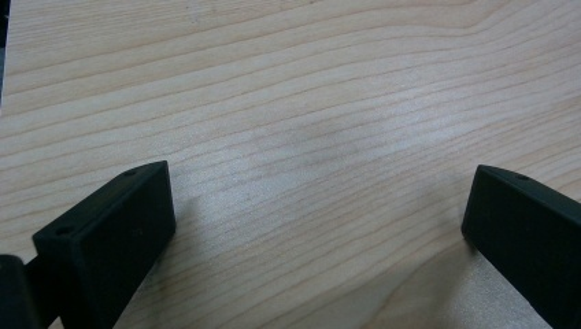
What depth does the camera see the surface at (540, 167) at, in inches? 5.6 inches
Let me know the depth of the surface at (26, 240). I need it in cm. 11.8 centimetres
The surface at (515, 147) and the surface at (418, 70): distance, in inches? 2.4 inches
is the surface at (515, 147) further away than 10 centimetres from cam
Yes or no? yes
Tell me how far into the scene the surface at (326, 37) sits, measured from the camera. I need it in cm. 16.3 centimetres
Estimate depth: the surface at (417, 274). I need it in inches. 4.7 inches
